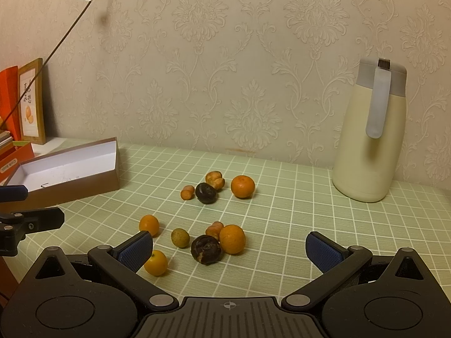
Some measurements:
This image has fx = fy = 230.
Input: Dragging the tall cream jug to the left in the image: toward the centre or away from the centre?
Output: toward the centre
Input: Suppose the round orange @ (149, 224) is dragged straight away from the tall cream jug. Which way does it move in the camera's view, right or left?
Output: left
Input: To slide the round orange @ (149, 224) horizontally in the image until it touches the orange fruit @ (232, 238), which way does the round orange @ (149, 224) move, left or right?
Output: right
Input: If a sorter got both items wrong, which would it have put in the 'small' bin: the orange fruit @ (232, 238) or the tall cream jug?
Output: the tall cream jug
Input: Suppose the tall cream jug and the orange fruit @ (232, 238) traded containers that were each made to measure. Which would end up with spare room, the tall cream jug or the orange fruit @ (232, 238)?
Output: the orange fruit
